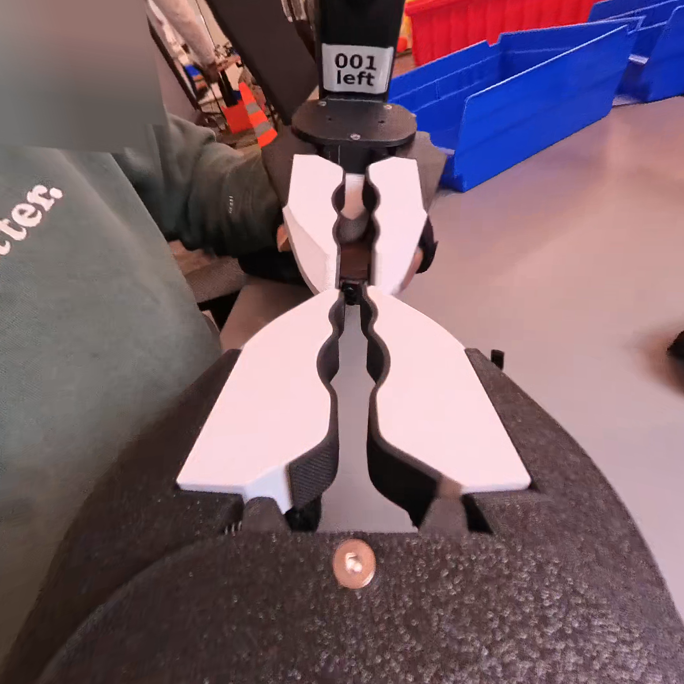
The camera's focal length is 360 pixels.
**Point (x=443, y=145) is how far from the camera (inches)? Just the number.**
20

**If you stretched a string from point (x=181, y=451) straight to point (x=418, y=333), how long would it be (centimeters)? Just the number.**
6

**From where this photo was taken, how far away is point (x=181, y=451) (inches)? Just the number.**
3

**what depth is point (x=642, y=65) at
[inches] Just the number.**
16

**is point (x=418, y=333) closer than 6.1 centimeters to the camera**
no

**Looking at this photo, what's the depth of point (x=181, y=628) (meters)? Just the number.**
0.05

